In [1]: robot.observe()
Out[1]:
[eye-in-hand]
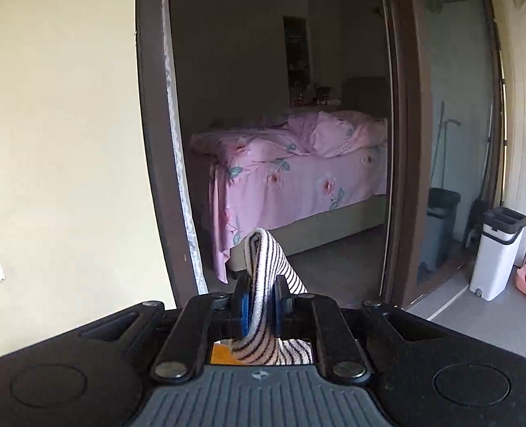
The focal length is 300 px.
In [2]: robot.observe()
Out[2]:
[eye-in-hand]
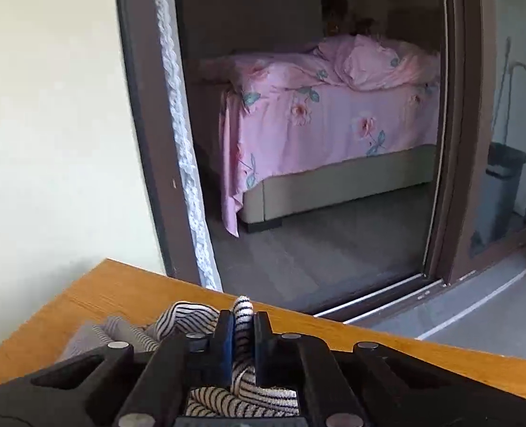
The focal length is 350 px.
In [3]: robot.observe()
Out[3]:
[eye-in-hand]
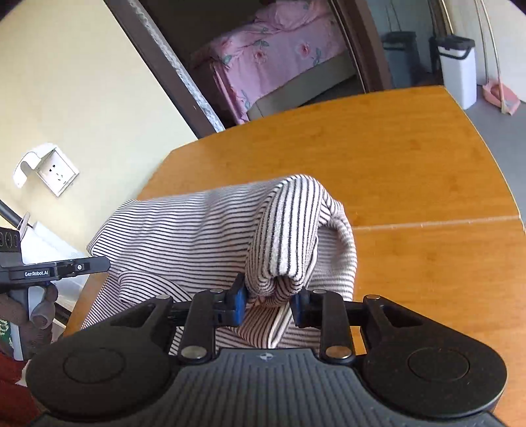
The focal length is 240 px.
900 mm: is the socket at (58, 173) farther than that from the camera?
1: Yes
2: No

2

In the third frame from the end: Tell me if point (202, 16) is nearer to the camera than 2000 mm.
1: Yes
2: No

2

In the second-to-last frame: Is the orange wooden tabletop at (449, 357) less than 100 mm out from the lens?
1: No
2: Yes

1

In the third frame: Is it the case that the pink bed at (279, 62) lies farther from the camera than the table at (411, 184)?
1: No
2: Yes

2

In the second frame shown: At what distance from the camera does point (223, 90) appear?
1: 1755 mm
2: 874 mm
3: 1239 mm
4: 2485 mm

3

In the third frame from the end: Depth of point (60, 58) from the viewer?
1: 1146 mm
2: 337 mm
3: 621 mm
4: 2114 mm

2

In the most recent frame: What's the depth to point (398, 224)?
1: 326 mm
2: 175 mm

2

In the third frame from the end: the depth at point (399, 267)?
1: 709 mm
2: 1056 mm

2

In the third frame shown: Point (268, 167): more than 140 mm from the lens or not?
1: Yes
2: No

1

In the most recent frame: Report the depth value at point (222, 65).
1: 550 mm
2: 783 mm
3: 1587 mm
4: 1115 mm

4

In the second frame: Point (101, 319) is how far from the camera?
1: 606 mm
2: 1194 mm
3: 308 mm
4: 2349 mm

3

